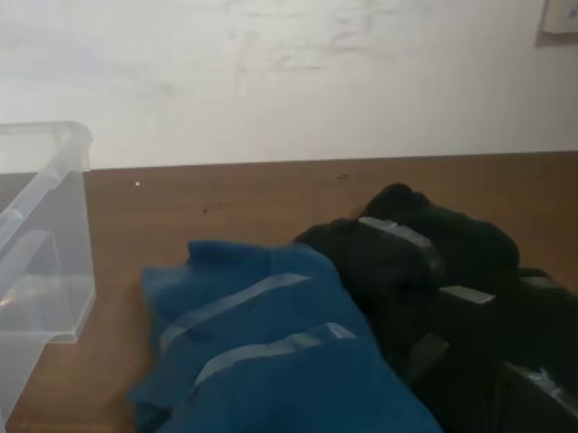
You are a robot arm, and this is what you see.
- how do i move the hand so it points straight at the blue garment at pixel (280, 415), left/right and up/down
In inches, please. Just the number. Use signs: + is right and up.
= [+1.0, -3.3]
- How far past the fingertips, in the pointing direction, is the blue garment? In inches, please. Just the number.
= 3.0
